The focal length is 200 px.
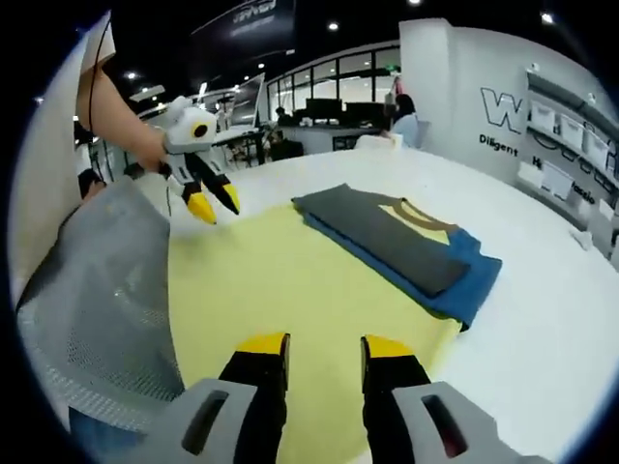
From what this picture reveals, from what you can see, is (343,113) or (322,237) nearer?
(322,237)

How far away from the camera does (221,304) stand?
0.663 feet

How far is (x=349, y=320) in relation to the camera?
0.187m

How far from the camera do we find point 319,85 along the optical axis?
400.4 centimetres

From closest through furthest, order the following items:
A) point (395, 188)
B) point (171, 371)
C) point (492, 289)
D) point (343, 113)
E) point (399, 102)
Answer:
point (171, 371) → point (492, 289) → point (395, 188) → point (399, 102) → point (343, 113)

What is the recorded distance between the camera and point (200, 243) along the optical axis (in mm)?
297

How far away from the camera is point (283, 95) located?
510.9 centimetres

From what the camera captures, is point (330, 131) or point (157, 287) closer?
point (157, 287)

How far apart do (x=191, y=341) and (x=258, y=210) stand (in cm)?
27.7

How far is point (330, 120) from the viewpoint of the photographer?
105.13 inches

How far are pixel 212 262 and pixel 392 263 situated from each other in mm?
241

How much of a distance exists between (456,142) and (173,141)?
2.802 m

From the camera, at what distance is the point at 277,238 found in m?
0.302

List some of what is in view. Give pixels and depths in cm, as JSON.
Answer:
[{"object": "garment", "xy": [406, 242], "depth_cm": 28.1}]

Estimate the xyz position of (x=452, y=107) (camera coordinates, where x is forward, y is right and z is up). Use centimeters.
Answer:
(170.3, 158.0, 162.9)

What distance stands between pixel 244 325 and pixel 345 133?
7.912 ft

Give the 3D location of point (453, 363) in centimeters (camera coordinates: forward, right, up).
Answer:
(13.4, 12.0, -11.1)

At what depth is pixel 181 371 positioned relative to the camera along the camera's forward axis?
130 millimetres
